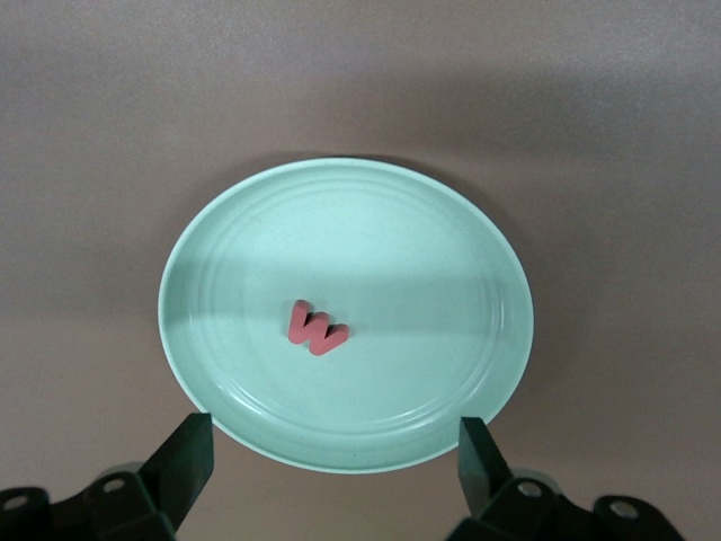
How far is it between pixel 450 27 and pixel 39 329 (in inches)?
11.35

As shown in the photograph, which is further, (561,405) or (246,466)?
(246,466)

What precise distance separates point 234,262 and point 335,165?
81 millimetres

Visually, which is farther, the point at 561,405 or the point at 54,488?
the point at 54,488

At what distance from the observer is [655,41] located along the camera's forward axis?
0.194 meters

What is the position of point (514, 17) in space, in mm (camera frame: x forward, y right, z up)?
(191, 66, 114)

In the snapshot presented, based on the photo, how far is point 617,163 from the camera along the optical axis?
0.711 feet

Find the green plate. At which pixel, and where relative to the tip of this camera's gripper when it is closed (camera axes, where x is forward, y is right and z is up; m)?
(427,282), offset (0.077, 0.045, 0.058)

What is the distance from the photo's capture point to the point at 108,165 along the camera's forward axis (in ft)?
0.730

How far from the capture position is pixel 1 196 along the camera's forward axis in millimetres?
231

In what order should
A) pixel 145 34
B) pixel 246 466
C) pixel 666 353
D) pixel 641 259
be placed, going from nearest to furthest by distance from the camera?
pixel 145 34 < pixel 641 259 < pixel 666 353 < pixel 246 466

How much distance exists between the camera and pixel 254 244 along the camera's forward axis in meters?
0.234

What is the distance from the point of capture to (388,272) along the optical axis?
240mm

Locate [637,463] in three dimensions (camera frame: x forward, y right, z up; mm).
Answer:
(307, 194, -134)

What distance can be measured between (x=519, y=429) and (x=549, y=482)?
0.059m

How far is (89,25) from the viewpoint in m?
0.195

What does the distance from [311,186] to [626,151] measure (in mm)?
157

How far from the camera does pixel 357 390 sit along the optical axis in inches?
10.76
